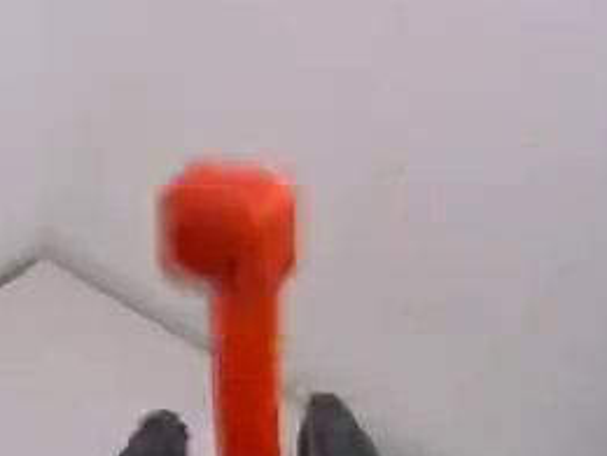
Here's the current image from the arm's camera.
Prompt: From the camera's point of view, is the surface at x=96, y=66 more than 72 inches away?
Response: no

Prompt: Need depth of the surface at x=377, y=340 from the camera. Answer in inches.
Response: 38.5 inches

Prompt: For this image, determine the depth of the surface at x=498, y=408. Answer in inches.
Response: 38.0 inches

